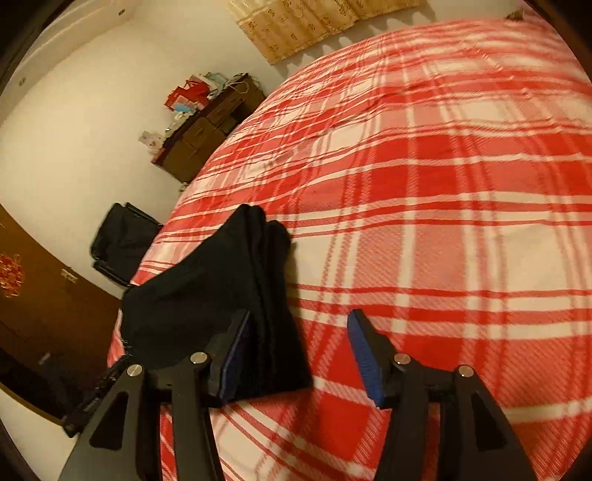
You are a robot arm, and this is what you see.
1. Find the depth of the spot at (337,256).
14 cm
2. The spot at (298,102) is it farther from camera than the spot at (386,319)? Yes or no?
Yes
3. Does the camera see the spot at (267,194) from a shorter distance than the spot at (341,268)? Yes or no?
No
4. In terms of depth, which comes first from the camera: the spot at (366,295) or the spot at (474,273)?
The spot at (474,273)
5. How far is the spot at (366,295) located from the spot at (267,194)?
16 cm
